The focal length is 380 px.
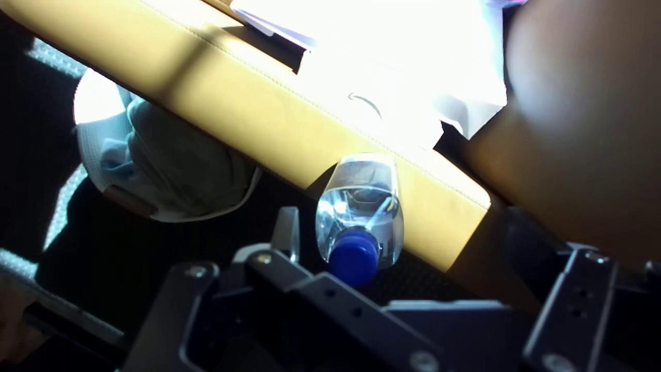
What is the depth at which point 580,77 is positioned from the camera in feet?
1.108

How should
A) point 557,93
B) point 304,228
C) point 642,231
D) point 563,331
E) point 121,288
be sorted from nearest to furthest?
point 563,331, point 642,231, point 557,93, point 304,228, point 121,288

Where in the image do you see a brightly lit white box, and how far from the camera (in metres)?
(403,67), 0.418 metres

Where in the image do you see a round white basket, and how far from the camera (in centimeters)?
(170,166), 79.1 centimeters

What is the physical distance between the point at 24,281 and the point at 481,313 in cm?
169.9

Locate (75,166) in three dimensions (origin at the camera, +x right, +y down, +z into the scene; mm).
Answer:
(-800, -63, 1182)

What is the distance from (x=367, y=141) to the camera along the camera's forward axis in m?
0.383

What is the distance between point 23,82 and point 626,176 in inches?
57.39

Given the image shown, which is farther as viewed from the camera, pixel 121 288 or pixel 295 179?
pixel 121 288

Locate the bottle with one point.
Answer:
[364, 206]

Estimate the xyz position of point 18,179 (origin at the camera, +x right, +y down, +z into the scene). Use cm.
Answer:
(-101.2, -2.5, 122.5)

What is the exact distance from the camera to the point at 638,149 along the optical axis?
0.281m

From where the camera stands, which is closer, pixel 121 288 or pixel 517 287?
pixel 517 287

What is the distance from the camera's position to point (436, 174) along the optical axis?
15.27 inches

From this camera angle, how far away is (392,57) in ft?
1.389

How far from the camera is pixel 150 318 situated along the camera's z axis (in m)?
0.091

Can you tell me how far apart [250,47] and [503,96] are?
273 millimetres

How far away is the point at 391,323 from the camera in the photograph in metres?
0.080

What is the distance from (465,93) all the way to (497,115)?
4.3 centimetres

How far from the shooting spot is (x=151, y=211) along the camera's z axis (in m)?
0.833
